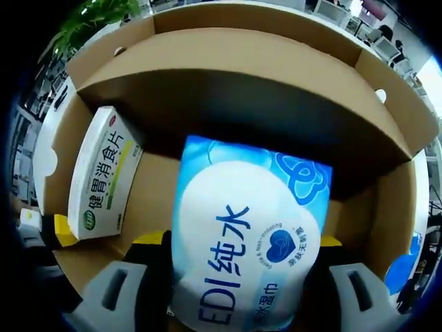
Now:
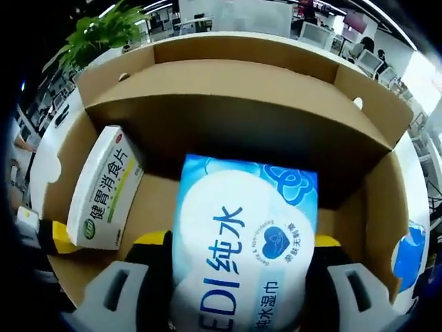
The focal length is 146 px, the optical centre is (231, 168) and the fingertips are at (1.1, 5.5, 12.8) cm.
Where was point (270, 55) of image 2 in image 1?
[283, 26]
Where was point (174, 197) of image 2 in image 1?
[174, 185]
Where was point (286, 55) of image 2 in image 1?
[300, 27]
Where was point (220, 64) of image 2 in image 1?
[226, 33]
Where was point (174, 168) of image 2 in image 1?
[175, 144]
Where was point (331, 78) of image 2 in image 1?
[352, 61]
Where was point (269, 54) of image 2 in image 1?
[282, 24]
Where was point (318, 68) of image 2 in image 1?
[337, 47]
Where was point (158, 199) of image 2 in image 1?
[157, 179]
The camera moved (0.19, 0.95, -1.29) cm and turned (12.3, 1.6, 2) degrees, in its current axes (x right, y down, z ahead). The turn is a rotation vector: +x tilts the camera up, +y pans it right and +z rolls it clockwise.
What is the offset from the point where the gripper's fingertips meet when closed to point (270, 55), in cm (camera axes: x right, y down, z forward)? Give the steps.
Same point in image 1: (283, 26)
Lens distortion: too large to triangulate
Depth ≈ 14.9 cm
Right of the camera ≈ 5.3 cm
Down from the camera ≈ -15.5 cm
Offset = (right, down, depth) - fingertips = (5.3, -15.5, 14.9) - (1.1, 5.5, 12.8) = (4.2, -21.0, 2.1) cm
Is that point where the fingertips would close? no
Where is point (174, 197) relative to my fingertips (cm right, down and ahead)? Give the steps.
Same point in image 1: (174, 185)
Lens distortion: too large to triangulate
Depth ≈ 13.5 cm
Right of the camera ≈ -5.7 cm
Down from the camera ≈ 2.8 cm
Offset = (right, down, depth) - fingertips = (-5.7, 2.8, 13.5) - (1.1, 5.5, 12.8) = (-6.8, -2.7, 0.7) cm
Is that point where the fingertips would close? no
